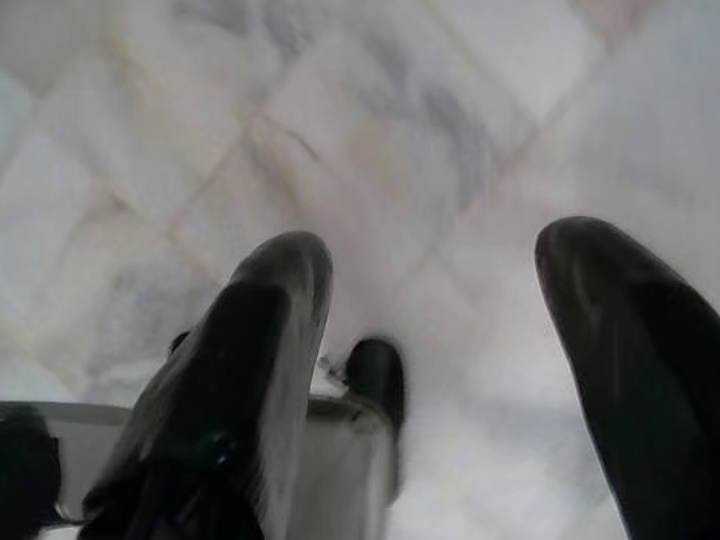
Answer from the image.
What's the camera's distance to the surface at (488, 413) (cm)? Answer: Approximately 62.6 cm.
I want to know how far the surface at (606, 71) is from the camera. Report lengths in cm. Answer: Approximately 58.9 cm.
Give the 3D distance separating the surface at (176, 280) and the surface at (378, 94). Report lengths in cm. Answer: Approximately 34.7 cm.
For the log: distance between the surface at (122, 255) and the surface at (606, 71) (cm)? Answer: Approximately 63.9 cm.
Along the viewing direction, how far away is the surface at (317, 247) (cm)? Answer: Approximately 9.6 cm.
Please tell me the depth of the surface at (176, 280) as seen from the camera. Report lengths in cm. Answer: Approximately 69.8 cm.
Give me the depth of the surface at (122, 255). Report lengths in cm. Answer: Approximately 71.5 cm.
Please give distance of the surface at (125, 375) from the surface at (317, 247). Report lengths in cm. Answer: Approximately 70.6 cm.
